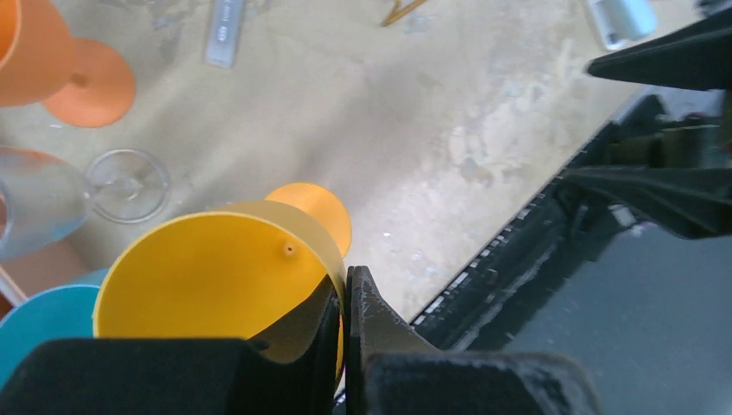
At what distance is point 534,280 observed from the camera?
46.2 centimetres

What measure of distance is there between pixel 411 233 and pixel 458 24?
237mm

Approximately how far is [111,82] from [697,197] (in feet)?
1.417

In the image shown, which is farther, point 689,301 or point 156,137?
point 689,301

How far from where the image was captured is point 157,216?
0.348 m

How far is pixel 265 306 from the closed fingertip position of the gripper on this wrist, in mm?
51

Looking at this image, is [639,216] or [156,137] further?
[639,216]

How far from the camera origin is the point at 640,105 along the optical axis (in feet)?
1.579

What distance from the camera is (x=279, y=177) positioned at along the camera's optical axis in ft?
1.229

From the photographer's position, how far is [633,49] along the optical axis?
0.710 ft

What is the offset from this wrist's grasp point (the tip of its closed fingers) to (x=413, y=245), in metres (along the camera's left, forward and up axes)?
(-0.055, 0.273, -0.014)

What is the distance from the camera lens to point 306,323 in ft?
0.290

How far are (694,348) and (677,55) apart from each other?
0.549 meters

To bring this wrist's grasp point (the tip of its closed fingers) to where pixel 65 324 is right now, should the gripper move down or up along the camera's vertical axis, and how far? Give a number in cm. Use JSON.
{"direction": "down", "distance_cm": 4.0}

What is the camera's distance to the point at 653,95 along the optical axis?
48.3 centimetres

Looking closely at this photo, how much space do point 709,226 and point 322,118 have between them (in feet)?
1.024

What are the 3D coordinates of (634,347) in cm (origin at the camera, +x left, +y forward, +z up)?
(-37.2, 51.9, -19.2)

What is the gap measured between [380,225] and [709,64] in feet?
0.944

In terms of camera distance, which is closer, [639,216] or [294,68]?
[294,68]

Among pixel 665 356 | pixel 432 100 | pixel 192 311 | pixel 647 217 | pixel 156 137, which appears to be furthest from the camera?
pixel 665 356

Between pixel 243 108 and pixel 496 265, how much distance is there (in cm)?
33.4

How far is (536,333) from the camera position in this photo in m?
0.470

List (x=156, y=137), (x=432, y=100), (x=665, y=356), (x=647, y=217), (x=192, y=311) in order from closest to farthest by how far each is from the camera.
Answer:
(x=192, y=311), (x=647, y=217), (x=156, y=137), (x=432, y=100), (x=665, y=356)

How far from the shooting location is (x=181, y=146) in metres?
0.347

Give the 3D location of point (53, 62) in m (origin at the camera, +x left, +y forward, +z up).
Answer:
(0.180, 0.208, 0.084)

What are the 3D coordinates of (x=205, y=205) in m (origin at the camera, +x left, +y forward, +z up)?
(0.161, 0.359, 0.005)

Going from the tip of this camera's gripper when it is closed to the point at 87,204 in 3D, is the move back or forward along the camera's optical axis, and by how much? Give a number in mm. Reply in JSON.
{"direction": "forward", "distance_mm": 74}
